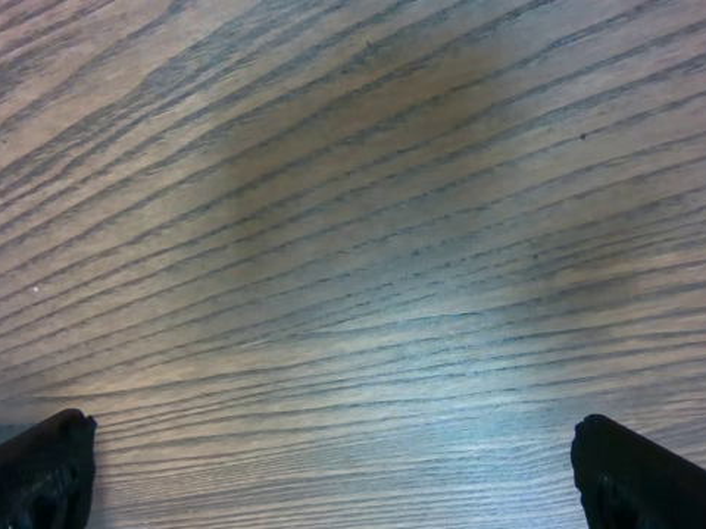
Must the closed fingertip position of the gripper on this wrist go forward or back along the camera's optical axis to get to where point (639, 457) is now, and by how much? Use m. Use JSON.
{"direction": "back", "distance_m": 0.019}

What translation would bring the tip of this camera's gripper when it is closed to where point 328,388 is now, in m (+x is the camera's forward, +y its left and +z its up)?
(0.095, 0.008, -0.015)

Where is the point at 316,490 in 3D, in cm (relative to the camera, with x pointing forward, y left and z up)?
(21.5, 1.6, -10.2)

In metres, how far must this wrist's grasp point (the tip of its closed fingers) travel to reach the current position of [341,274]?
0.079

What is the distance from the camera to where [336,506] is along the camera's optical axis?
21.8 cm

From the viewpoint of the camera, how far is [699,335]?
0.535 ft

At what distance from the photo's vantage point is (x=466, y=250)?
0.522 feet

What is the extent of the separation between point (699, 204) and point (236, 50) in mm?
147

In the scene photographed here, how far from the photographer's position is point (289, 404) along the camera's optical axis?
19.5 cm

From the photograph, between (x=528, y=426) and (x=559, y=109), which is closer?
(x=559, y=109)

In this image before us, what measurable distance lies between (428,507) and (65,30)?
0.228 metres

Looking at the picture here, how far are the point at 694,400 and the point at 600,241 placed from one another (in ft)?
0.248

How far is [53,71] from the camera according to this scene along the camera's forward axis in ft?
0.486

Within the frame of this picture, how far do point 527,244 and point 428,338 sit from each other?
0.158ft

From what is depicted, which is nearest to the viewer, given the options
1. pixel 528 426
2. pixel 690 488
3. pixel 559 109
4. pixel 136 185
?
pixel 690 488

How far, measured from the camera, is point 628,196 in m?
0.146

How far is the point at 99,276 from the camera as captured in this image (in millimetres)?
179

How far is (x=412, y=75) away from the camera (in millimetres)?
138

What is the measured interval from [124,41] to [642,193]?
0.538 ft

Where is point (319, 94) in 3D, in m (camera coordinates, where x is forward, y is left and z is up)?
(0.143, 0.010, 0.051)

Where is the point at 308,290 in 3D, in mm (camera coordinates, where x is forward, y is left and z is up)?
(172, 16, -9)

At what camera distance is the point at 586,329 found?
16.7 centimetres

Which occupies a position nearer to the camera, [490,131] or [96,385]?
[490,131]

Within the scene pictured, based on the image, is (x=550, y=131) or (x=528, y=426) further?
(x=528, y=426)

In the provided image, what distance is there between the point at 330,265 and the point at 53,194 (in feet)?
0.332

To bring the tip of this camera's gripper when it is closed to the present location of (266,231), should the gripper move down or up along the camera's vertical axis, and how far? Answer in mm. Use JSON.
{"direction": "up", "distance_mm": 46}

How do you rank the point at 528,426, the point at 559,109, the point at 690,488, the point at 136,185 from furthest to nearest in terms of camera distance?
the point at 528,426
the point at 136,185
the point at 559,109
the point at 690,488
